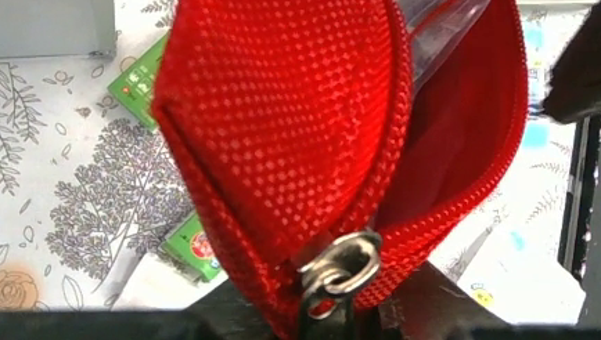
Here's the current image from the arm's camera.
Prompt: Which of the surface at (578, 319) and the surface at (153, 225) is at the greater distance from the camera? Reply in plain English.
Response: Measured from the camera, the farther of the surface at (578, 319) and the surface at (153, 225) is the surface at (578, 319).

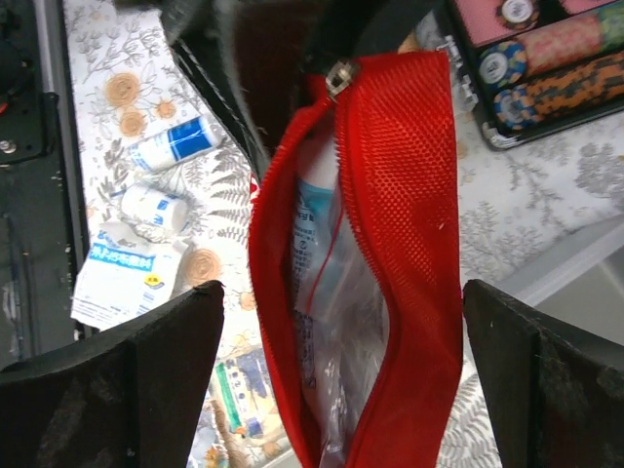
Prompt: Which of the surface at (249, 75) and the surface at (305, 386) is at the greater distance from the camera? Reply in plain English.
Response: Measured from the camera, the farther of the surface at (249, 75) and the surface at (305, 386) is the surface at (305, 386).

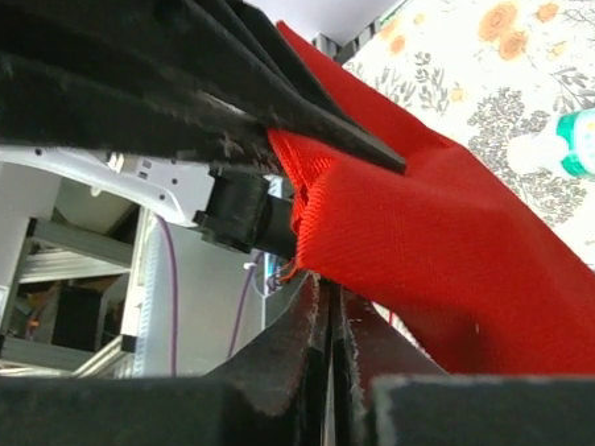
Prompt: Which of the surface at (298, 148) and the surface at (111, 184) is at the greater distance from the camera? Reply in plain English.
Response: Measured from the camera, the farther of the surface at (298, 148) and the surface at (111, 184) is the surface at (111, 184).

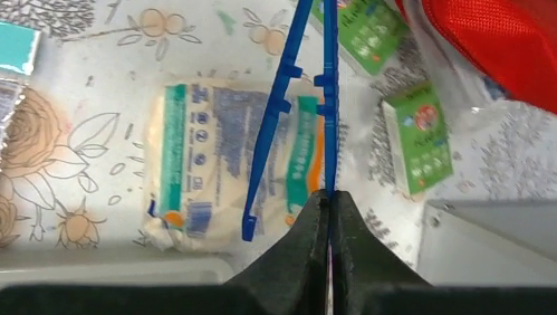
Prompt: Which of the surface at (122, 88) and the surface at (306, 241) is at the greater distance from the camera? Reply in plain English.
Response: Measured from the camera, the farther of the surface at (122, 88) and the surface at (306, 241) is the surface at (122, 88).

